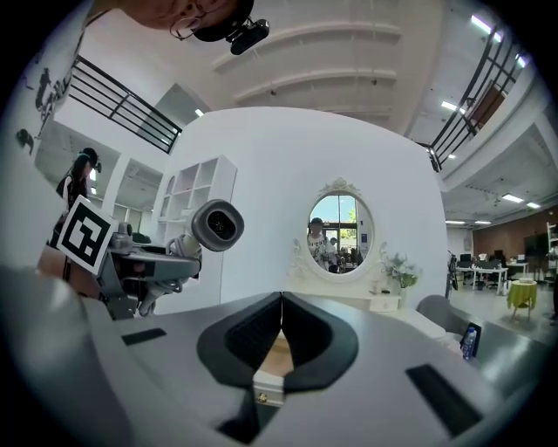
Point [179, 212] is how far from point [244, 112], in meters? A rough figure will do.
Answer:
1.66
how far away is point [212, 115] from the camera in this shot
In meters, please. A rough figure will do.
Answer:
1.88
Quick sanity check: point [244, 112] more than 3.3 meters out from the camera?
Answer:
no
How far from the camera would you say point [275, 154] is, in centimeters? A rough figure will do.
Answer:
114
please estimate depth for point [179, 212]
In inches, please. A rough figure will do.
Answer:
51
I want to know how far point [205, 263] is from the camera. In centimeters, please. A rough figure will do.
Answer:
97
